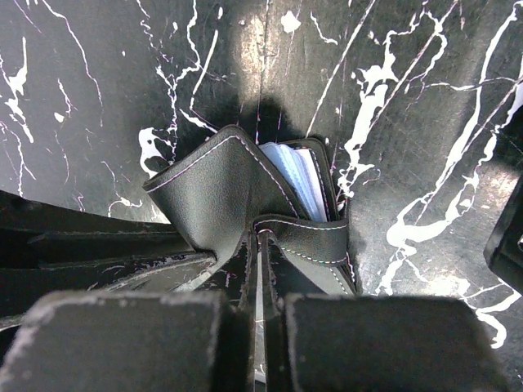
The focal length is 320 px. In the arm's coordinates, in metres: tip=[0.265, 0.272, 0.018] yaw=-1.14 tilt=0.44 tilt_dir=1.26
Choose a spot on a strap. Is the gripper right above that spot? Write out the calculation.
Strap: pixel (306, 237)
Where the gripper would land: (273, 218)
Offset right in the image: about 0.021 m
Offset up in the image: about 0.005 m, after correcting for the viewing angle (in raw pixels, the point is below the landing spot)
Image right, in the arm's axes = (cos(yaw), sin(yaw)) = (cos(-1.14), sin(-1.14)) = (0.418, -0.909)
Image up, in the arm's axes = (-sin(yaw), cos(yaw)) = (0.909, 0.418)
Move = offset right * image right + offset up * image up = 0.021 * (0.418, -0.909) + 0.005 * (0.909, 0.418) = (0.013, -0.017) m
New position = tip + move = (0.265, 0.272) + (0.013, -0.017) = (0.278, 0.255) m
Distance to move = sqrt(0.013^2 + (-0.017)^2) = 0.021 m
Lined up (within 0.02 m)? 0.021 >= 0.02, so no
